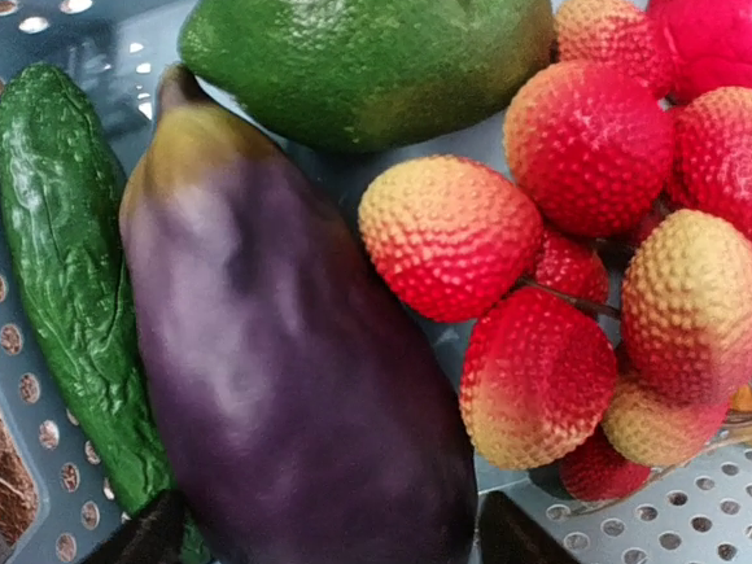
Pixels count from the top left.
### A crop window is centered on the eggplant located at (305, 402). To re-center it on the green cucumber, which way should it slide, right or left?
left

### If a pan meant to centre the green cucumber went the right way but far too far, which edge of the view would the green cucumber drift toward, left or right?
right

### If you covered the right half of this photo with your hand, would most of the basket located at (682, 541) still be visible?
no

